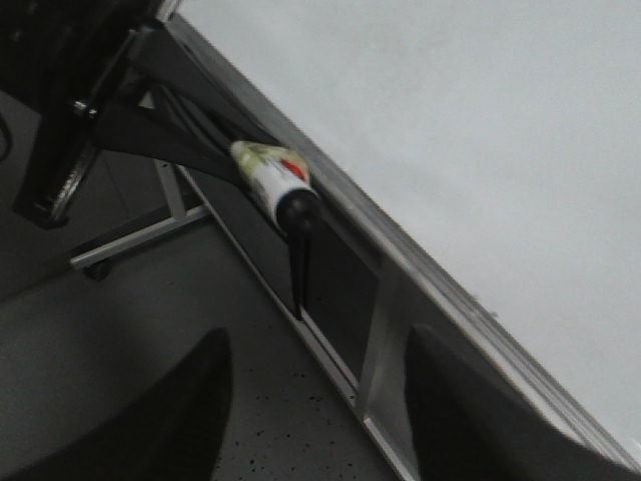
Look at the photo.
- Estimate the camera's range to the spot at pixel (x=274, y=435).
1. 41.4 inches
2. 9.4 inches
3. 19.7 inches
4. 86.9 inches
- 1. 41.4 inches
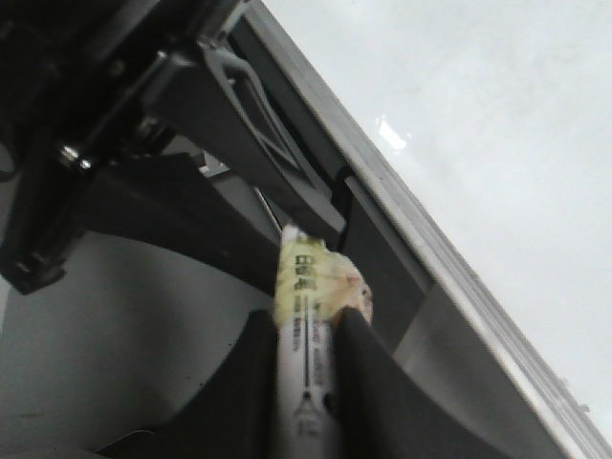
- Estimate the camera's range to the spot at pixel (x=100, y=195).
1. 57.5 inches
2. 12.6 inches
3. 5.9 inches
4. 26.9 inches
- 3. 5.9 inches
